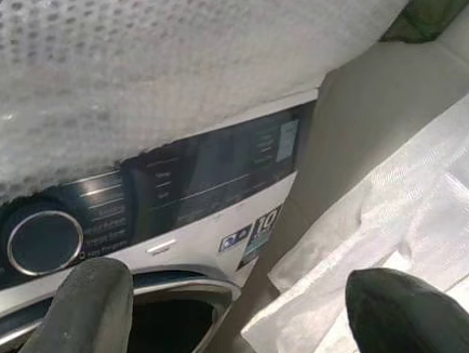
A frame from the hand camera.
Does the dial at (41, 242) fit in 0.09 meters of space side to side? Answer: Yes.
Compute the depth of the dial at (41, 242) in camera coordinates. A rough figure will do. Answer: 28 centimeters.
